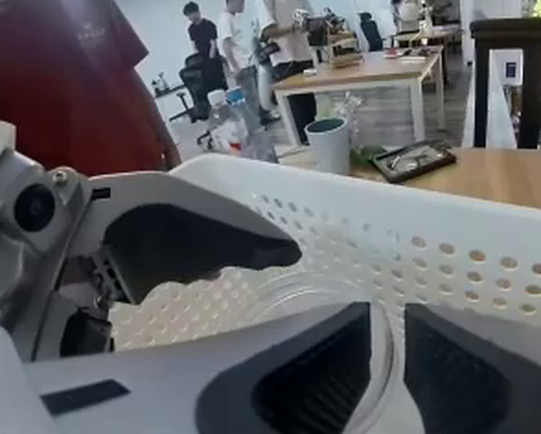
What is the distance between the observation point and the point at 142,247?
153 millimetres

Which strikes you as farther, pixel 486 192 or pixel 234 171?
pixel 486 192

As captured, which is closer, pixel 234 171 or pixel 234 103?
pixel 234 171

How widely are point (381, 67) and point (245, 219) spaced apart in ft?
5.324

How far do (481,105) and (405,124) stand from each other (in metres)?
2.293

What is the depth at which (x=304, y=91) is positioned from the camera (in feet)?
5.309

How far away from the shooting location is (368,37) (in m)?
3.881

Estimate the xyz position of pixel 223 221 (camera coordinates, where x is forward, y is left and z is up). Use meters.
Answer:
(0.149, 0.024, -0.002)

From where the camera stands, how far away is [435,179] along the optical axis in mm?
445

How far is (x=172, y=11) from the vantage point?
15.775 ft

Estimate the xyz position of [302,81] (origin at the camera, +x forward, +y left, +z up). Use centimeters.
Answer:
(162.8, -15.9, 83.5)

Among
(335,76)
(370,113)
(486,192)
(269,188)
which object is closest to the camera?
(269,188)

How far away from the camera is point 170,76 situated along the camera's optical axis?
5.097 m

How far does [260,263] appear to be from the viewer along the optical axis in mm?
160

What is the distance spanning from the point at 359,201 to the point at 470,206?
0.060 meters

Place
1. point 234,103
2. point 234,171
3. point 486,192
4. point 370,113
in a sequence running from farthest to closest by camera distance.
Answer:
1. point 370,113
2. point 234,103
3. point 486,192
4. point 234,171

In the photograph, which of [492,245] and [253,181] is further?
[253,181]

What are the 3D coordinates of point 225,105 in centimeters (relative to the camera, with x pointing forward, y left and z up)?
(49.9, 8.9, 19.4)

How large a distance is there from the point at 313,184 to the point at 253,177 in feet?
0.221

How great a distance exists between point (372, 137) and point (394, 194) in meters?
2.806

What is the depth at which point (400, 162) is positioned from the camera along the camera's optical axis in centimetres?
50.4

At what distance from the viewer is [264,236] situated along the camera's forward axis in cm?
15.1

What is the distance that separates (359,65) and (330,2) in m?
3.699
